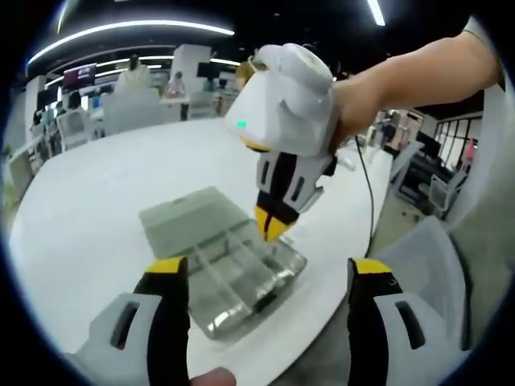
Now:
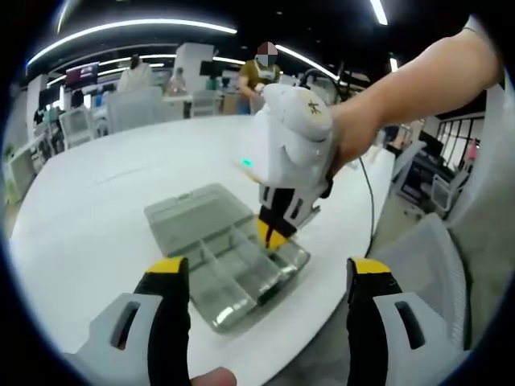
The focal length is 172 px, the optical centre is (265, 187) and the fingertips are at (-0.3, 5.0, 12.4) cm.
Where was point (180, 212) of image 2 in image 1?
[175, 217]
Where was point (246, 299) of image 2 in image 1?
[241, 305]
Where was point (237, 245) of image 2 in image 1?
[232, 250]
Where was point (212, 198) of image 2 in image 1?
[207, 202]
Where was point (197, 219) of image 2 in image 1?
[192, 224]
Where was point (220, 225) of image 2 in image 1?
[215, 230]
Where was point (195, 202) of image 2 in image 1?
[190, 206]
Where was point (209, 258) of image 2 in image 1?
[204, 264]
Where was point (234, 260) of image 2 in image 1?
[229, 265]
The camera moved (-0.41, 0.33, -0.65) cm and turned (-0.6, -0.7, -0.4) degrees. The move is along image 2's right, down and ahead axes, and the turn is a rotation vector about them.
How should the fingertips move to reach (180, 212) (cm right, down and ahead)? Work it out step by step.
In image 1: (175, 217)
Lens distortion: too large to triangulate
Depth ≈ 29.5 cm
Right of the camera ≈ -16.0 cm
Down from the camera ≈ 4.8 cm
From the fingertips = (right, down, depth) − fingertips = (-16.0, 4.8, 29.5) − (-0.3, 5.0, 12.4) = (-15.7, -0.2, 17.1) cm
Between the fingers? no
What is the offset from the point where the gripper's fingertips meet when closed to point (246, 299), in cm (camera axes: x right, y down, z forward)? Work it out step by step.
In image 1: (241, 305)
Lens distortion: too large to triangulate
Depth ≈ 16.0 cm
Right of the camera ≈ -2.0 cm
Down from the camera ≈ 12.4 cm
From the fingertips = (right, down, depth) − fingertips = (-2.0, 12.4, 16.0) − (-0.3, 5.0, 12.4) = (-1.7, 7.4, 3.6) cm
Between the fingers? no
